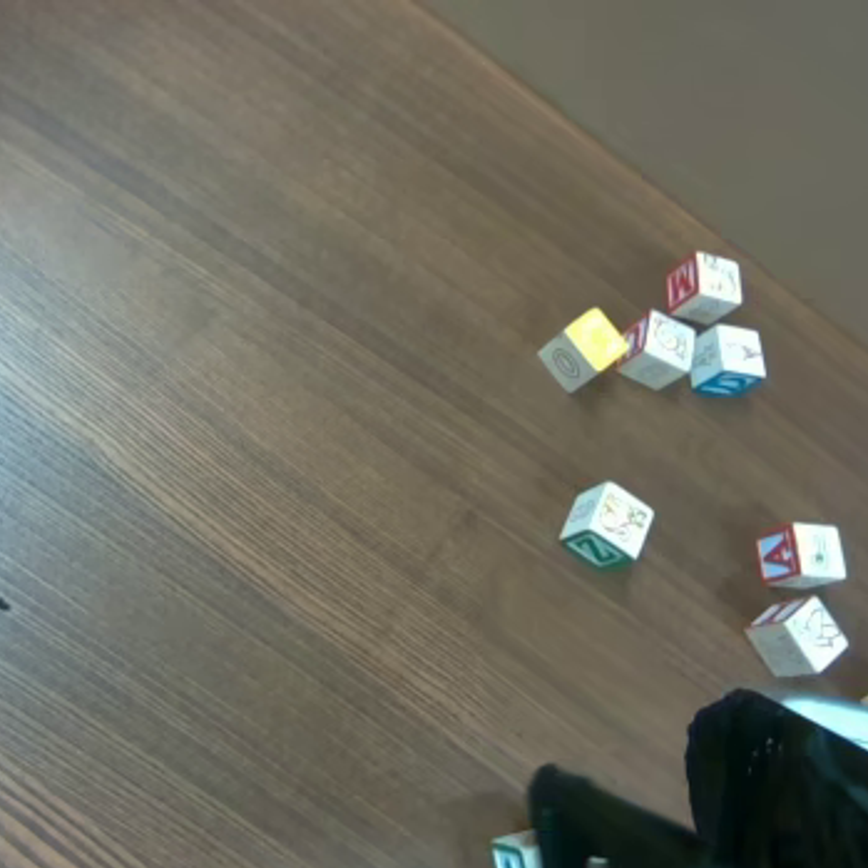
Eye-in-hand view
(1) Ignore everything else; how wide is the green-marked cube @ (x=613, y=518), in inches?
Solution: It's about 1.5 inches across.
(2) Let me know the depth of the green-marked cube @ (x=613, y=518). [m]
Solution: Around 0.404 metres.
